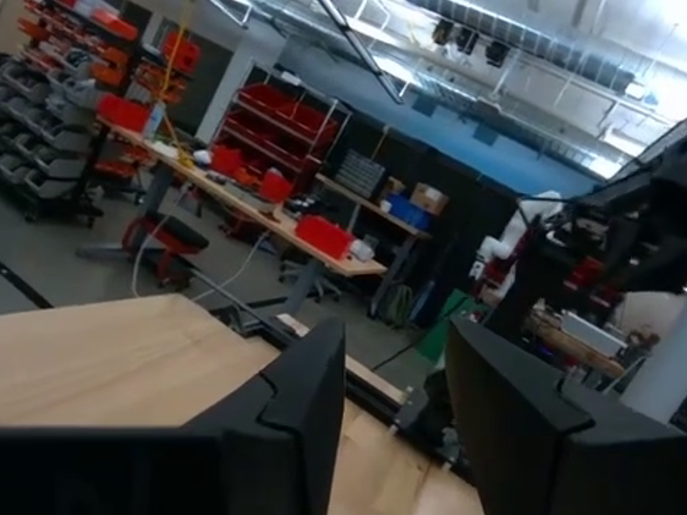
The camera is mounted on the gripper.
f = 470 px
Let me know the depth of the point at column 387, row 491. A rough figure will do.
0.6 metres
For my depth test, please say which of the point at column 52, row 191 and the point at column 433, row 208 is the farther object.
The point at column 433, row 208
In three-dimensional space, how far apart are the point at column 390, row 108 and the point at column 52, row 191? A rough figure will do.
3.2 metres
Less than 8 metres from the camera: is that where the point at column 445, row 273 is? Reply YES or NO.
YES
